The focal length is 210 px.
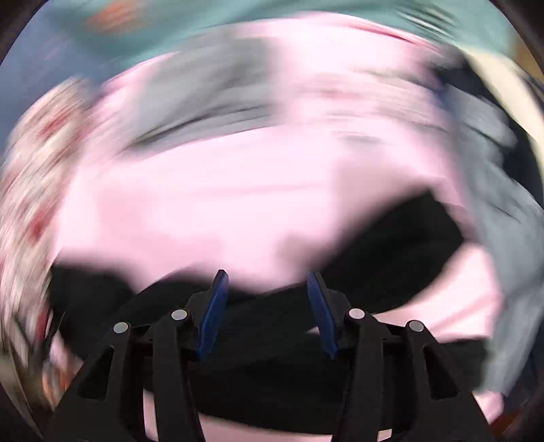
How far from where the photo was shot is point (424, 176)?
0.197m

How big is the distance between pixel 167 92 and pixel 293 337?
315mm

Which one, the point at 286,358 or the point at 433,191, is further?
the point at 433,191

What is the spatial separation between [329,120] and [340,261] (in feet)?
0.564

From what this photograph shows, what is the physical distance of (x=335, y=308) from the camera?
8.2 cm

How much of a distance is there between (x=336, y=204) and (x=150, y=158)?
266mm

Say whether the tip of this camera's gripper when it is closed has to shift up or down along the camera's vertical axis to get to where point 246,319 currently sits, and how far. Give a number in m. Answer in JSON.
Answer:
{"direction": "down", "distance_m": 0.055}

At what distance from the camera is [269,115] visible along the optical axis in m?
0.231

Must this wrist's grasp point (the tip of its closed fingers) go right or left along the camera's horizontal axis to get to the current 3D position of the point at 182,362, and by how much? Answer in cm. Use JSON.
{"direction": "left", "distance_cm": 2.9}

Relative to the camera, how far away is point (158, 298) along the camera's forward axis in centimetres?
20.0

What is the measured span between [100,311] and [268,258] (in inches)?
9.89

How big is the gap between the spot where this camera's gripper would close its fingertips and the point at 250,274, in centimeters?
8.0

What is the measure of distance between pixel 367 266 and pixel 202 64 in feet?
0.948

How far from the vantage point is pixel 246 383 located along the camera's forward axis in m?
0.154

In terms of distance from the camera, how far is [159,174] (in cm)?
26.3

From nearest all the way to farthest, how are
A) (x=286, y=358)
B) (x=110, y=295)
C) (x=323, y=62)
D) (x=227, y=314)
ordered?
(x=286, y=358) < (x=227, y=314) < (x=110, y=295) < (x=323, y=62)

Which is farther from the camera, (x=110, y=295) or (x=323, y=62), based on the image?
(x=323, y=62)

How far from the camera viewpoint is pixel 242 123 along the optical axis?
23.5 centimetres

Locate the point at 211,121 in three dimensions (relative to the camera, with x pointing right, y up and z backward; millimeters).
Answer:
(-73, 127, -235)

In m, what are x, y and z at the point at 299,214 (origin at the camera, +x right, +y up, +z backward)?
(0.031, 0.008, -0.214)

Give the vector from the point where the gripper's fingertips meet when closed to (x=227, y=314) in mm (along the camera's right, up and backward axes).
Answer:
(-41, -53, -57)

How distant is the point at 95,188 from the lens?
0.295 metres

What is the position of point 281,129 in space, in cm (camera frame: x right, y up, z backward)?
(1.5, 11.6, -24.3)

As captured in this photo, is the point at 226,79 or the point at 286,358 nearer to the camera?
the point at 286,358

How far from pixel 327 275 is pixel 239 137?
0.193 metres

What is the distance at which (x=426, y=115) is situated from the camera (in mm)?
211

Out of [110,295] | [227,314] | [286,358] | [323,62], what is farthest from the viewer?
[323,62]
